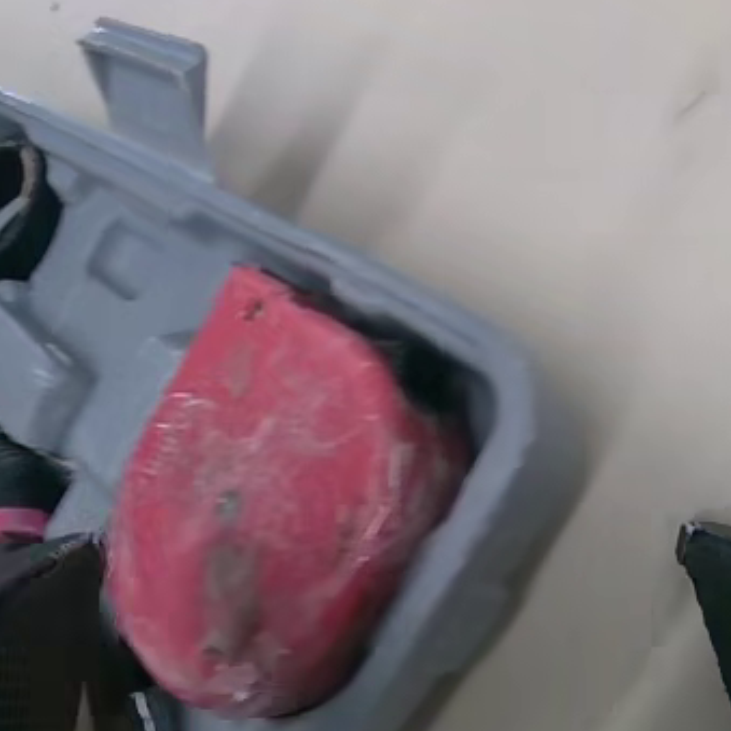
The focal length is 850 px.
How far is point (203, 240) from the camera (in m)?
0.15
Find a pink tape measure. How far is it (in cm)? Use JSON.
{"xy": [264, 499], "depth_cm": 11.3}
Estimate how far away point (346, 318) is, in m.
0.12
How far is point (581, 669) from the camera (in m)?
0.10
